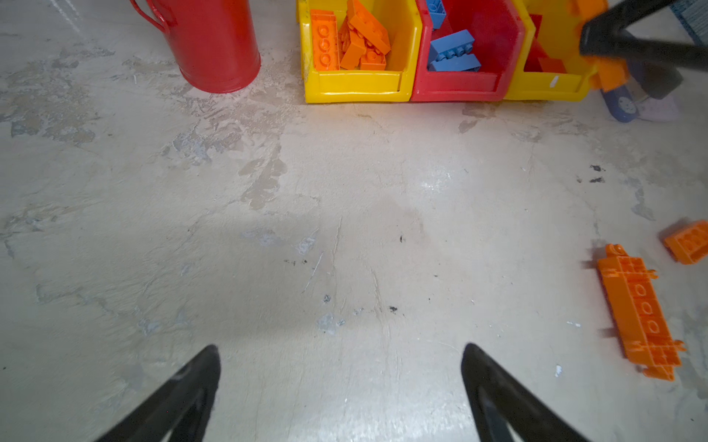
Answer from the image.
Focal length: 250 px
**Can you tell if pixel (267, 214) is more than 200 mm away from the camera? Return a boolean.**
true

**Can you tell if pixel (242, 191) is more than 500 mm away from the camera? Return a boolean.**
false

**Can you tell if pixel (87, 255) is more than 470 mm away from the camera? Return a boolean.**
false

**Can you tell if pixel (257, 153) is more than 190 mm away from the camera? Return a boolean.**
true

**Can you tell if pixel (470, 422) is more than 300 mm away from the camera? Return a boolean.**
false

**Can you tell if pixel (572, 141) is more than 200 mm away from the camera? Return a boolean.**
true

